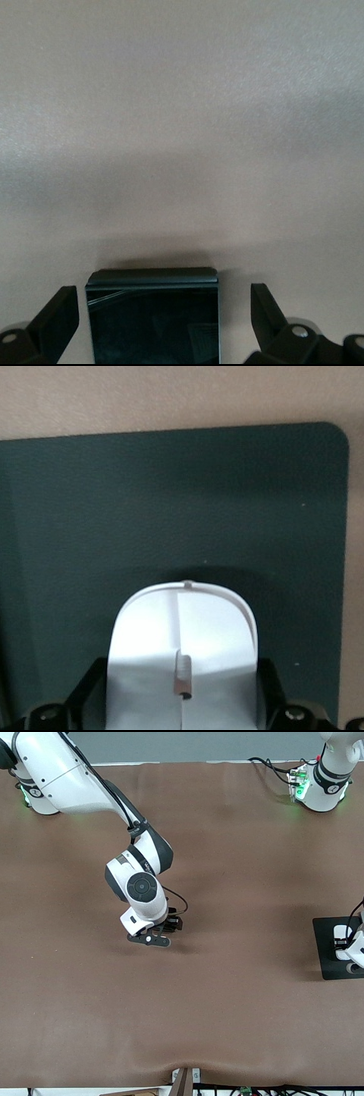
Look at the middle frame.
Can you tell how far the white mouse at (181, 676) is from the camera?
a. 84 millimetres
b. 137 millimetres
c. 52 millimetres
b
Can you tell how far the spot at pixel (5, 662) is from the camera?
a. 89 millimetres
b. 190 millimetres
b
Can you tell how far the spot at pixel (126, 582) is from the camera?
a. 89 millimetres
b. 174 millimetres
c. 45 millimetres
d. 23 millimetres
b
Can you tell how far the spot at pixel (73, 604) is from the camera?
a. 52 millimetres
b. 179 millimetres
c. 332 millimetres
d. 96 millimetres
b
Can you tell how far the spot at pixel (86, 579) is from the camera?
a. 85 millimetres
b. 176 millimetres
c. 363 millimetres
b
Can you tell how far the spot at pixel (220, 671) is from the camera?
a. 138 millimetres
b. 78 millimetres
a
